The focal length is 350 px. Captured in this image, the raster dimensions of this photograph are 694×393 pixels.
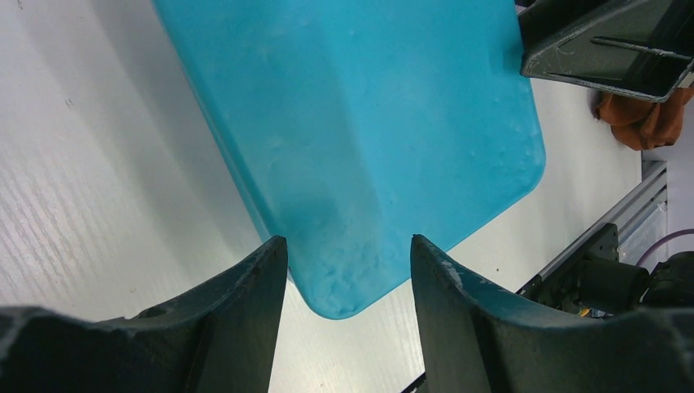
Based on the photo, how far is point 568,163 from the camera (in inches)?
16.03

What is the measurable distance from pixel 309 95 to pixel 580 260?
1.383 ft

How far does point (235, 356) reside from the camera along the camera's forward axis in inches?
3.19

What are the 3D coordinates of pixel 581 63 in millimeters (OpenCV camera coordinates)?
(128, -75, 196)

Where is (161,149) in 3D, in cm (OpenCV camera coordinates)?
(-10.0, -2.5, 18.3)

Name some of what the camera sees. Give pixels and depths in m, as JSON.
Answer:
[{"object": "cloth", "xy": [634, 123], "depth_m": 0.431}]

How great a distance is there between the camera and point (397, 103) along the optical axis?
179 mm

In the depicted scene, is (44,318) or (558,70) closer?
(44,318)

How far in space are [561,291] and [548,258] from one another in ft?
0.156

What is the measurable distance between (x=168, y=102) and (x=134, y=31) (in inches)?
1.41

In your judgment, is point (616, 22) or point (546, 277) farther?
point (546, 277)

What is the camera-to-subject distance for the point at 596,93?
16.76 inches

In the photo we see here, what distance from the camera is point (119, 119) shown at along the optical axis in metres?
0.172

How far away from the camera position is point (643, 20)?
183 millimetres

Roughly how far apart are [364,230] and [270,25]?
0.102 meters

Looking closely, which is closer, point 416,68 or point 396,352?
point 416,68

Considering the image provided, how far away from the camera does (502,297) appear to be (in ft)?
0.269

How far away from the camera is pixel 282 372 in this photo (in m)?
0.236
